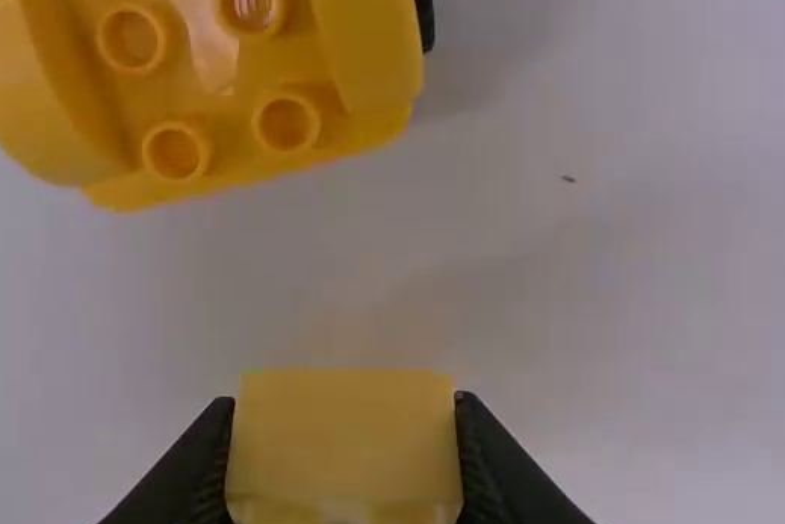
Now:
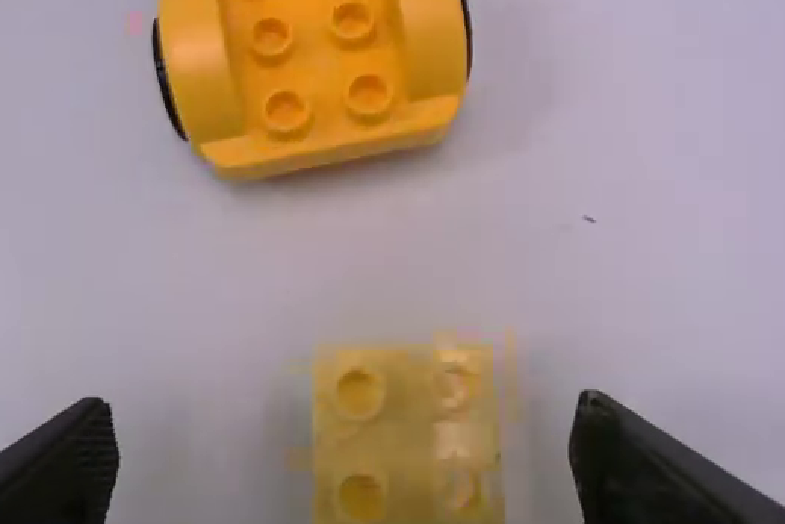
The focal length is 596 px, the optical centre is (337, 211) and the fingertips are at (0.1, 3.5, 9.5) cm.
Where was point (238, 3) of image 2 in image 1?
out of view
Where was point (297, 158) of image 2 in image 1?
[202, 186]
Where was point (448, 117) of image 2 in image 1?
[399, 127]
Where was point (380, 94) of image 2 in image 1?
[302, 116]
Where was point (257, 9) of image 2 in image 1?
out of view
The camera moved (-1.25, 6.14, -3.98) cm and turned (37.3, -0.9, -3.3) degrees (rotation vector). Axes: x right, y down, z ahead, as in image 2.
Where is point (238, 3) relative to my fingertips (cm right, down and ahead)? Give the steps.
Same point in image 1: out of view, so can't triangulate
Estimated depth: about 11.9 cm
Right of the camera = (x - centre x) * depth / focal length = (238 - 337) * 11.9 / 596 = -2.0 cm
Down from the camera = (y - centre y) * depth / focal length = (3 - 211) * 11.9 / 596 = -4.2 cm
From the fingertips = (right, down, depth) - fingertips = (-2.0, -4.2, 11.9) - (0.1, 3.5, 9.5) = (-2.1, -7.7, 2.4) cm
Would closing now pinch that exact spot? no
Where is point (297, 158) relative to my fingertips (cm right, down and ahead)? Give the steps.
Same point in image 1: (202, 186)
Lens distortion: small
Without the rotation = (202, 186) rotated by (-37.3, 0.9, 3.3) degrees = (174, 615)
Parallax in y = 615 - 158 = 457 px
Pixels from centre = 615 - 211 = 404 px
Depth = (focal length * move down - pixels from centre * move ahead) / parallax = (596 * 6.14 - 404 * (-3.98)) / 457 = (3659.44 - (-1607.92)) / 457 = 5267.36 / 457 = 11.5 cm
Right of the camera = (x - centre x) * depth / focal length = (297 - 337) * 11.5 / 596 = -0.8 cm
Down from the camera = (y - centre y) * depth / focal length = (158 - 211) * 11.5 / 596 = -1.0 cm
From the fingertips = (right, down, depth) - fingertips = (-0.8, -1.0, 11.5) - (0.1, 3.5, 9.5) = (-0.9, -4.5, 2.0) cm
Would closing now pinch that exact spot? no
